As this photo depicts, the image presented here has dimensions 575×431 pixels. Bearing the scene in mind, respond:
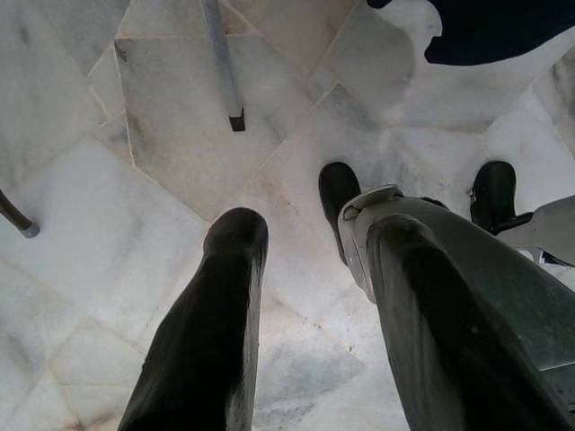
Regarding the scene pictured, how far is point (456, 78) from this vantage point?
1.983 feet

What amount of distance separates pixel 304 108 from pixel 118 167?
332mm

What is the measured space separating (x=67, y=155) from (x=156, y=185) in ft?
0.517

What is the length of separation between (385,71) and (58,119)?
552mm

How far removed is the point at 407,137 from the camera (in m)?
0.621

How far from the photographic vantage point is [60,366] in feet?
2.253

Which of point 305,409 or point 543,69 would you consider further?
point 305,409

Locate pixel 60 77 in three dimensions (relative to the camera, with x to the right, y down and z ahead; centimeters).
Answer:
(-38.2, -22.9, 59.3)

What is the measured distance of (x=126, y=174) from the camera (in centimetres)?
62.2

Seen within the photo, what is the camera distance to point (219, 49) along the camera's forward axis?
1.520 feet

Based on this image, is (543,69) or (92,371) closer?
(543,69)

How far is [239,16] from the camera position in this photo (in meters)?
0.582

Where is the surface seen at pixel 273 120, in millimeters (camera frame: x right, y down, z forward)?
(-33, -161, 611)

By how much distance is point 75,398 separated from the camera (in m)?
0.702

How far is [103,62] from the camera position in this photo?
0.589 metres

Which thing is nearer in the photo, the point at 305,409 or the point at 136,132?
the point at 136,132

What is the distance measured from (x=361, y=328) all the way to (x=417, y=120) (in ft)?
1.250

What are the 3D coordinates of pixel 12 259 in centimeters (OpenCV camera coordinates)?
(-50.2, 7.5, 64.4)

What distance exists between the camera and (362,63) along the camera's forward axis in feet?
1.964

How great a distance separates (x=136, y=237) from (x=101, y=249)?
67 mm

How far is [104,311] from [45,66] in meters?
0.430
